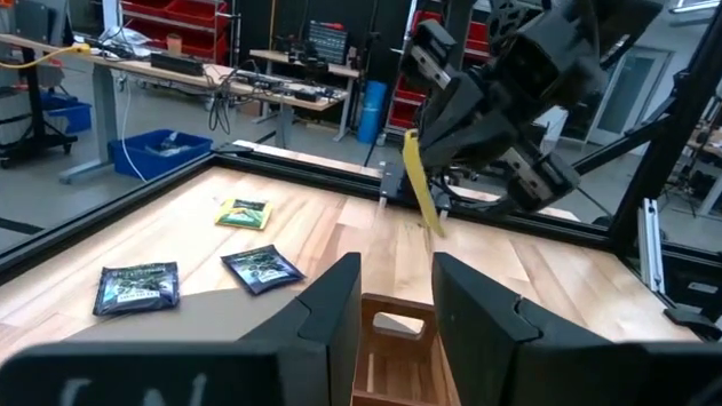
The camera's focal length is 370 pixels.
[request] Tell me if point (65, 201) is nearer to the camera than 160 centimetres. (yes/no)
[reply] no
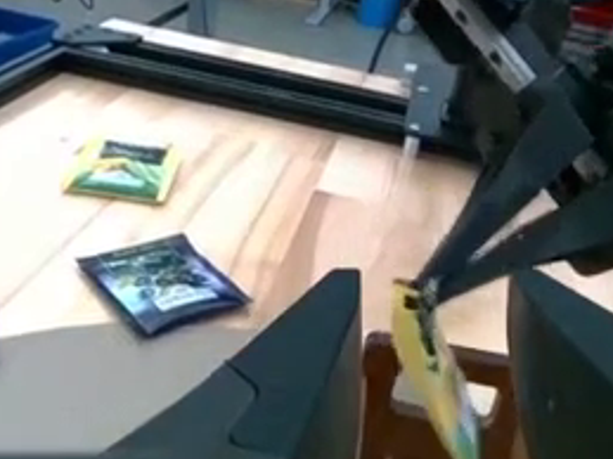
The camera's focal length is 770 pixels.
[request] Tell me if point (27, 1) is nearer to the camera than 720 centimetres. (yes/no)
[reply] yes
